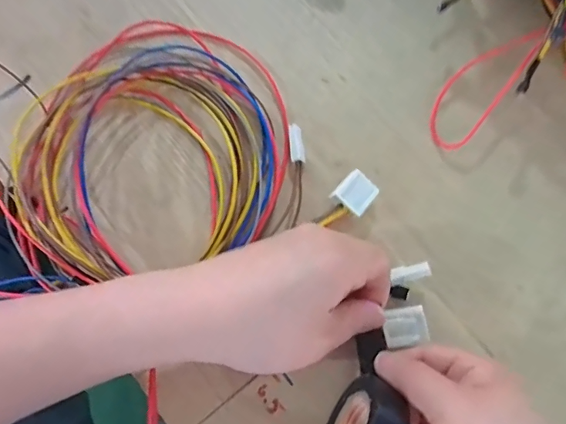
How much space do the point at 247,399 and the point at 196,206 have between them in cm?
12.4

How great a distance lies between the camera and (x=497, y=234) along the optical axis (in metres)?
0.276

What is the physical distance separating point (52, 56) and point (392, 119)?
250 mm

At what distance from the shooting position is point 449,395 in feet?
0.659

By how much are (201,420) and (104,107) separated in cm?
21.5

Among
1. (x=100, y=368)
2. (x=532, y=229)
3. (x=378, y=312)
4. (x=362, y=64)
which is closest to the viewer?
(x=100, y=368)

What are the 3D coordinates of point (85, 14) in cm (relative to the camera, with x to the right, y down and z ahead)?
(-14.6, -14.6, 31.7)

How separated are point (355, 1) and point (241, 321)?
257 mm

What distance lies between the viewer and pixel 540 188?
0.934 feet

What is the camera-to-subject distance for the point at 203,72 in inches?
12.10

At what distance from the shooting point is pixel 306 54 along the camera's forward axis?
31.6 cm

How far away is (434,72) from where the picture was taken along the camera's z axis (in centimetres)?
31.2

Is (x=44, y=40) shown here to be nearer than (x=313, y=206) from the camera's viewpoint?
No

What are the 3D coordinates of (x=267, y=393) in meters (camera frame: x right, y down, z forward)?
(-0.009, 0.108, 0.255)

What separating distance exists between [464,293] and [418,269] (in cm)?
3.4

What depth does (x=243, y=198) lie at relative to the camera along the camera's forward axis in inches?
10.92

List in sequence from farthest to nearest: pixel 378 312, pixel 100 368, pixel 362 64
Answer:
pixel 362 64 > pixel 378 312 > pixel 100 368

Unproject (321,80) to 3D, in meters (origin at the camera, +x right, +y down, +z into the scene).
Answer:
(0.028, -0.095, 0.310)

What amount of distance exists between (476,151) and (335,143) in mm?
96

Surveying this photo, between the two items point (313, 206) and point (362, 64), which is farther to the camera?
point (362, 64)

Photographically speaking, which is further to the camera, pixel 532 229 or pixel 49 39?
pixel 49 39

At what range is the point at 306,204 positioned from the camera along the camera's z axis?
0.282m

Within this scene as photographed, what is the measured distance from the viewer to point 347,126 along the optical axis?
30.2 cm
